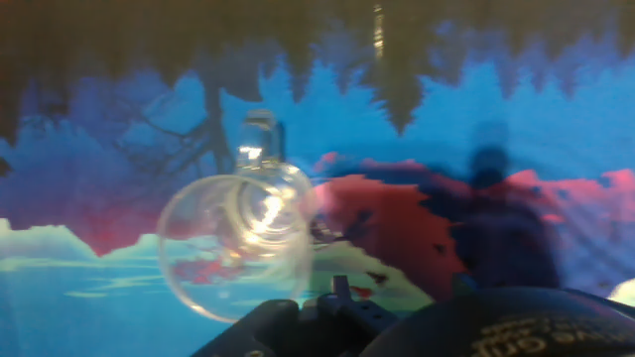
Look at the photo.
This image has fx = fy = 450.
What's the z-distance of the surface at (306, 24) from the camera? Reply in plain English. The depth is 0.364 m.
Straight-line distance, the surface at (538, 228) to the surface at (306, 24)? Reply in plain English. roughly 0.256 m
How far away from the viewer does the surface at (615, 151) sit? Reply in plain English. Maybe 0.362 m.
